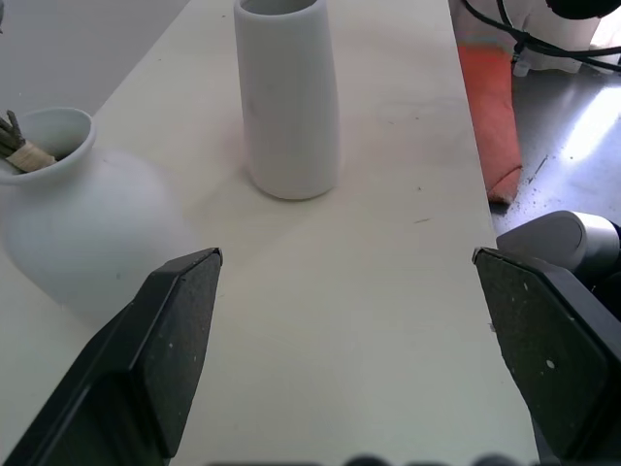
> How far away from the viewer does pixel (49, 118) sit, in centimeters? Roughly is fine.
17cm
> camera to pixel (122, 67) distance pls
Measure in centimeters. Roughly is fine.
45cm
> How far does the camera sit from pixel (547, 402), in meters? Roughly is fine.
0.07m
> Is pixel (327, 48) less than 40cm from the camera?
yes
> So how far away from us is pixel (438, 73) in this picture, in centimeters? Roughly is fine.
40cm
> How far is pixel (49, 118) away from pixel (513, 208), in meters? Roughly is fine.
1.19m
